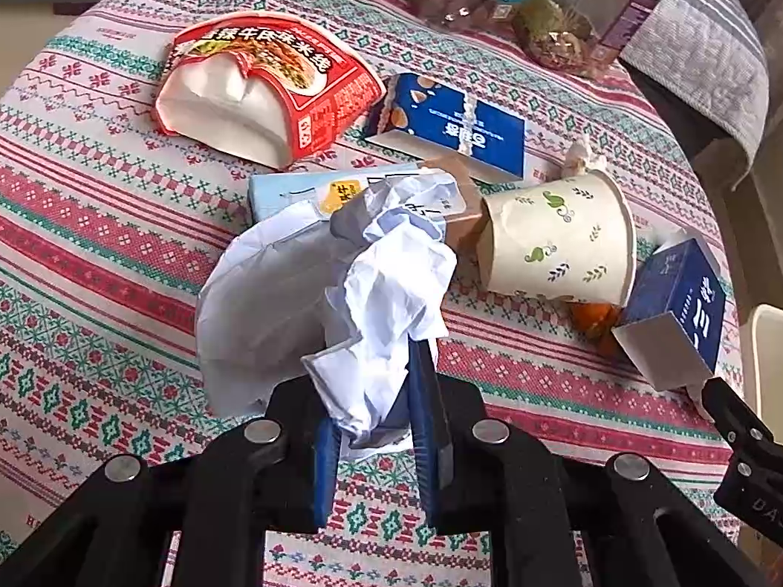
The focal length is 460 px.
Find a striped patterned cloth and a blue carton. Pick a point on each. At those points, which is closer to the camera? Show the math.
Striped patterned cloth: pixel (41, 345), depth: about 18.4 cm
Blue carton: pixel (424, 117), depth: about 28.7 cm
Depths: 18.4 < 28.7
Answer: striped patterned cloth
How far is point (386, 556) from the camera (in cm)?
18.2
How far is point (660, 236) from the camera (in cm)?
32.3
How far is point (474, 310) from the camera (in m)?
0.256
